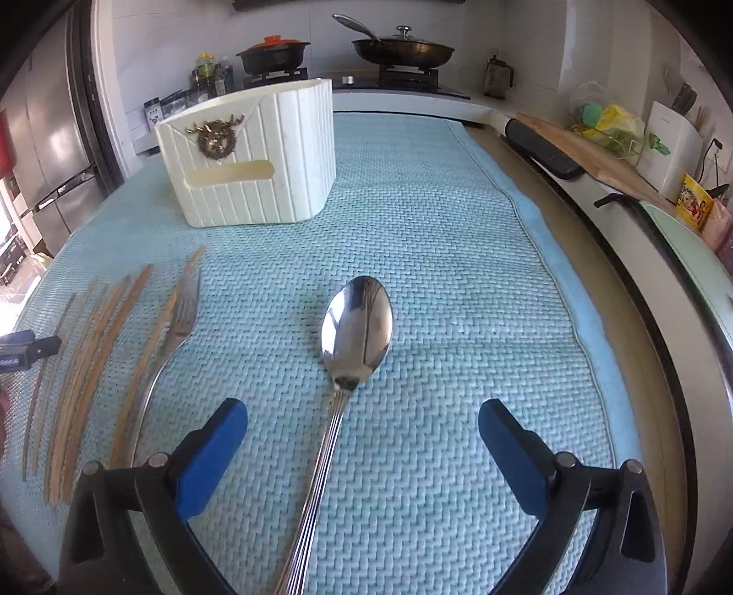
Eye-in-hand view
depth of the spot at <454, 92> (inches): 23.0
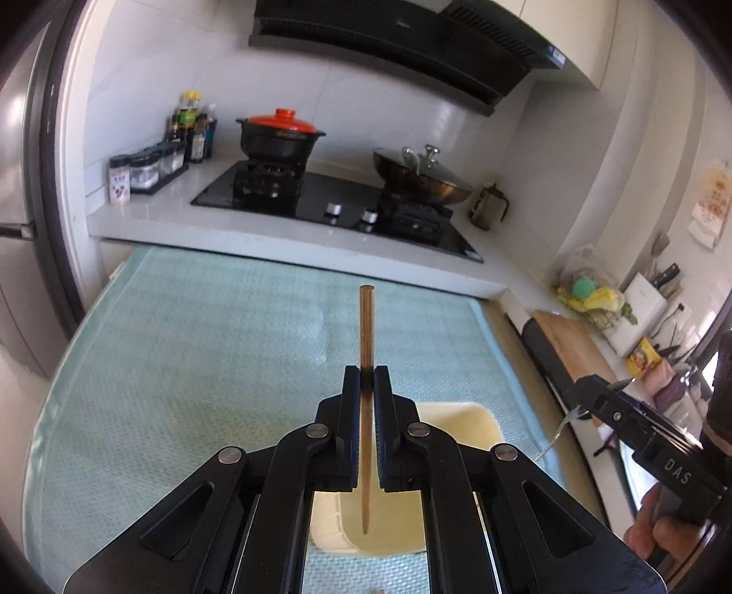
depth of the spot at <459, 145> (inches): 37.7
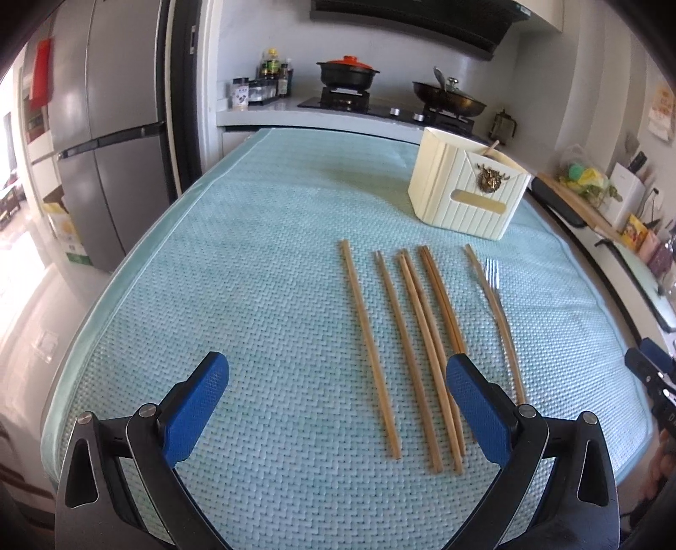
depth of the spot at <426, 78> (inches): 37.8
